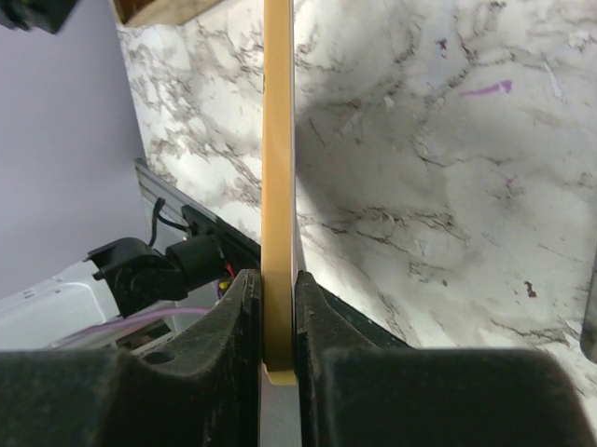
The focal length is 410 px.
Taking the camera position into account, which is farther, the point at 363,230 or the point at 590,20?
the point at 363,230

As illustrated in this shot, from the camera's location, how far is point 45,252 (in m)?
0.66

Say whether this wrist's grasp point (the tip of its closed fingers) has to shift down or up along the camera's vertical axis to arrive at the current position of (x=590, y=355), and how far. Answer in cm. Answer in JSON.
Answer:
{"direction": "down", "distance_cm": 4.6}

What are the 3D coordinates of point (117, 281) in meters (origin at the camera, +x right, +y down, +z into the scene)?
(-0.192, 0.062, 0.425)

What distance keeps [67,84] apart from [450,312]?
61.4 centimetres

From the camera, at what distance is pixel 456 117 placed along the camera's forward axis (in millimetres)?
216

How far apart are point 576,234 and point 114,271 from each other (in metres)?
0.40

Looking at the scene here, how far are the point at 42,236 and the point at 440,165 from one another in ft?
2.14

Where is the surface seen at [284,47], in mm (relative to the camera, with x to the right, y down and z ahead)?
(-5, -63, 145)

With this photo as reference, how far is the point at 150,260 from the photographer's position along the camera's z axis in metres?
0.44

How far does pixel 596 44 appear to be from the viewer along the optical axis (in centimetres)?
15.9

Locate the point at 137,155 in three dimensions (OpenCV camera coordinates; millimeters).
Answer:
(-280, -119, 702)

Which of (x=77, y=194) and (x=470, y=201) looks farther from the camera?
(x=77, y=194)

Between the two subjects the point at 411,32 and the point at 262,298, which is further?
the point at 411,32

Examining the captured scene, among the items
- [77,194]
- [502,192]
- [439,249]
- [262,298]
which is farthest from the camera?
[77,194]

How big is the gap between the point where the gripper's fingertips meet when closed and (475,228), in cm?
13.4

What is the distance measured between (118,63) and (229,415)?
2.227ft

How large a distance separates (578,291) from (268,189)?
16.4 centimetres

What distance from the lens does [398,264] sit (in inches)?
11.29

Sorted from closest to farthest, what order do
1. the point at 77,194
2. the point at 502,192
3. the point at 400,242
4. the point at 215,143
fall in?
the point at 502,192, the point at 400,242, the point at 215,143, the point at 77,194

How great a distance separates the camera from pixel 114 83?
0.64 m

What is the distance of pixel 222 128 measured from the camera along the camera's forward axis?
421mm

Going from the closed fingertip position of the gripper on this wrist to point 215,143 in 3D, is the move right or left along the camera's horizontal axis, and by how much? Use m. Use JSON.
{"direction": "left", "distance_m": 0.086}

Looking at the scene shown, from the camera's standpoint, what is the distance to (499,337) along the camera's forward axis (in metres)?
0.24

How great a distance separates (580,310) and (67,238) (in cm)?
71.3

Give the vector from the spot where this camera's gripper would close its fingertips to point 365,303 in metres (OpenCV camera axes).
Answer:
(0.061, 0.046, 0.184)

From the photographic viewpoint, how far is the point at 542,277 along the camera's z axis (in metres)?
0.21
